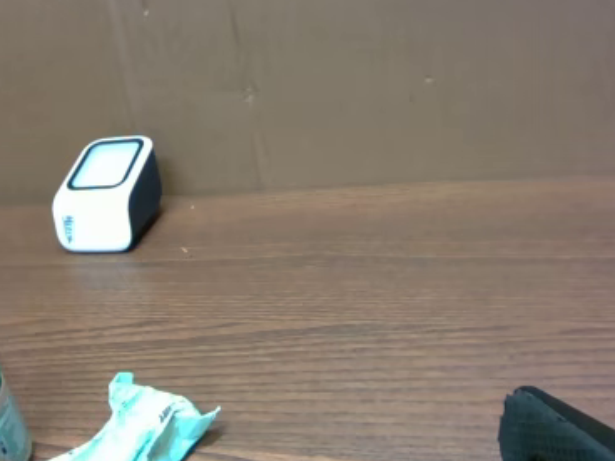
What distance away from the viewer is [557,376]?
0.348m

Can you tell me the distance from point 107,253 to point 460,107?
0.397m

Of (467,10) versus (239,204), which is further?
(239,204)

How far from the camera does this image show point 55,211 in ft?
1.772

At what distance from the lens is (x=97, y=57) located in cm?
60.3

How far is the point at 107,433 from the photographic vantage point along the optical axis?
11.71 inches

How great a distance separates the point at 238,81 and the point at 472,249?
11.95 inches

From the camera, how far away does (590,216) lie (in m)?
0.515

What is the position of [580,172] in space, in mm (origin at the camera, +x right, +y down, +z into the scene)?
(280, -60, 592)

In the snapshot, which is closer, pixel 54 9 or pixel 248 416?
pixel 248 416

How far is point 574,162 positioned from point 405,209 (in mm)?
182

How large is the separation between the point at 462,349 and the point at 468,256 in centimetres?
11.9

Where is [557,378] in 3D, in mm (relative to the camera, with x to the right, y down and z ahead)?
(149, 89, 348)

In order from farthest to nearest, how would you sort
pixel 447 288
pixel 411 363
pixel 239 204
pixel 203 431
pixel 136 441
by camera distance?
pixel 239 204 → pixel 447 288 → pixel 411 363 → pixel 203 431 → pixel 136 441

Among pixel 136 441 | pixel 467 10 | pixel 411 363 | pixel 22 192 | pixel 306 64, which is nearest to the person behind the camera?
pixel 136 441

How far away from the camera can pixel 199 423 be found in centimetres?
31.6

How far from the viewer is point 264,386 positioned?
36.1cm

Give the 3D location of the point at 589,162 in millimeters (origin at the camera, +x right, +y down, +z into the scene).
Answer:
(284, -70, 585)

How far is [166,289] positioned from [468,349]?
25.5cm

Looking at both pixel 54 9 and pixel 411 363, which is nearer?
pixel 411 363

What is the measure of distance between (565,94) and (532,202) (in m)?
0.112

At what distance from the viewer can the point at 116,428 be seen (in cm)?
30.0

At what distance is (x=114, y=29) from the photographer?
584 mm
